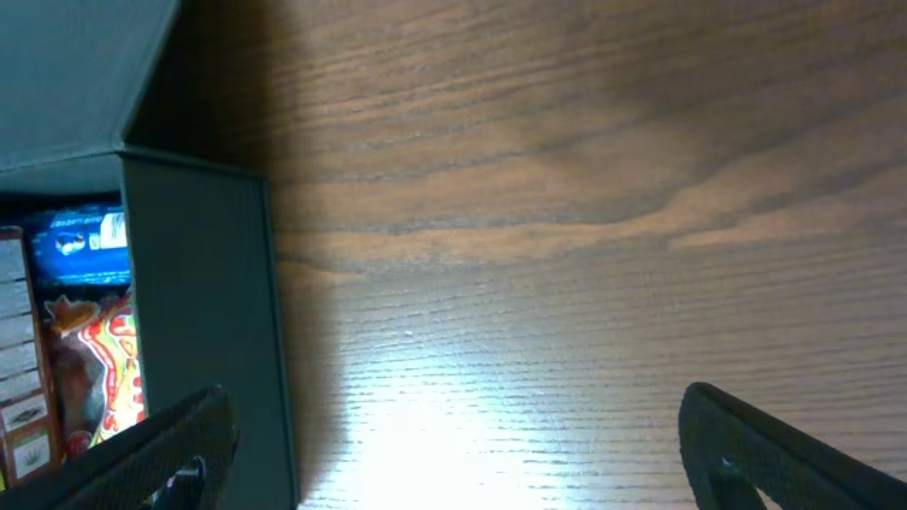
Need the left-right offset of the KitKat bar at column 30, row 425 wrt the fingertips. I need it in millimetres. Looks like 205 mm to the left.
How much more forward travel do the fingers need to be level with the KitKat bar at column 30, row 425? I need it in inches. The KitKat bar at column 30, row 425 is 4 in ahead.
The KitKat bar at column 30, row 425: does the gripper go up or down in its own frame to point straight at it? It's down in the gripper's frame.
